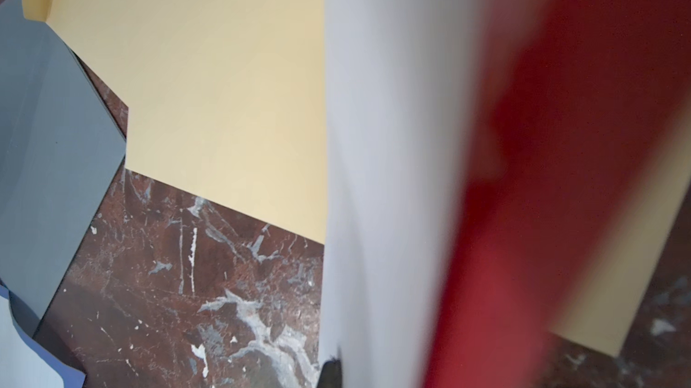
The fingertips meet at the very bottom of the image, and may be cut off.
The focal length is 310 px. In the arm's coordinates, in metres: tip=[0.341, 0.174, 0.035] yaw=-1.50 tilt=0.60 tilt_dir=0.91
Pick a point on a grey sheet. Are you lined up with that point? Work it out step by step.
Grey sheet: pixel (13, 128)
Spot straight below the gripper: (372, 335)
Error right in the picture ≈ -0.287 m
Error up in the picture ≈ 0.087 m
Picture right, in the arm's axes = (cos(yaw), sin(yaw)) = (cos(-1.50), sin(-1.50)) = (0.071, -0.997)
Picture up, in the arm's axes = (-sin(yaw), cos(yaw)) = (0.997, 0.071)
Move = error right * picture right + error up * picture up = -0.287 * (0.071, -0.997) + 0.087 * (0.997, 0.071) = (0.066, 0.292) m
Target = tip + move = (0.341, 0.174) + (0.066, 0.292) = (0.407, 0.466) m
Distance to move = sqrt(0.066^2 + 0.292^2) = 0.299 m
Lined up (within 0.02 m)? 0.299 >= 0.02, so no
